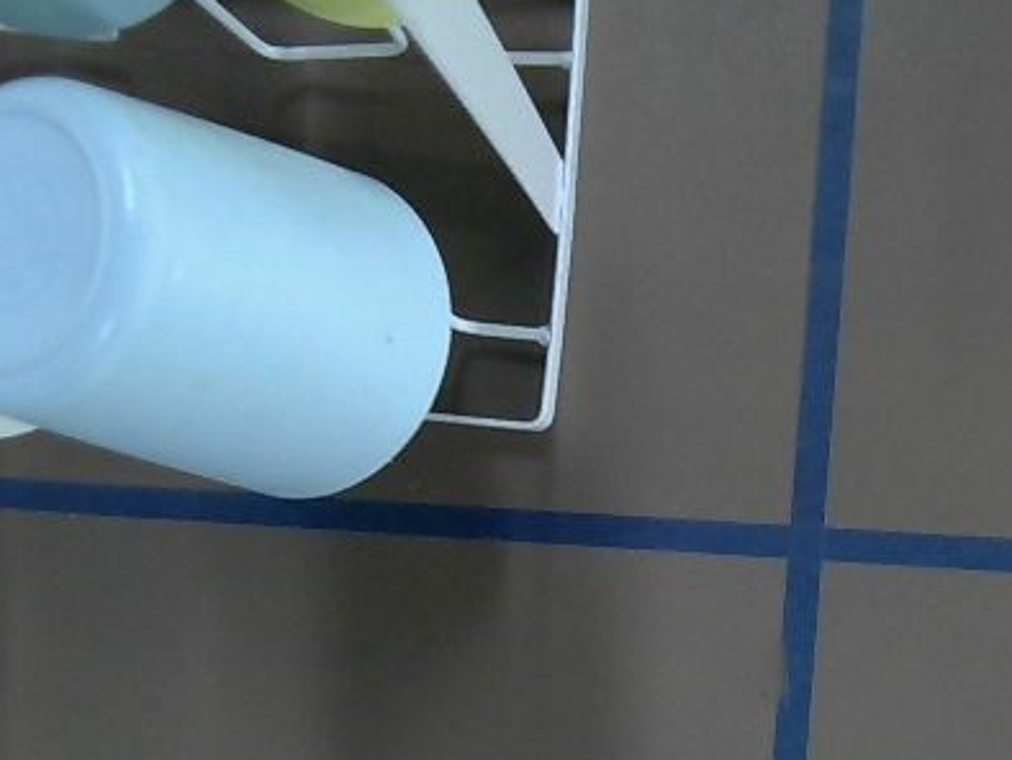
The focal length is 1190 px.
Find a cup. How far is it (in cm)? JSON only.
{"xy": [163, 286], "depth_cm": 19.2}
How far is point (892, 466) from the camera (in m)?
0.339
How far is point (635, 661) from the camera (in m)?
0.348
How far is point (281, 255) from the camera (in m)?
0.213
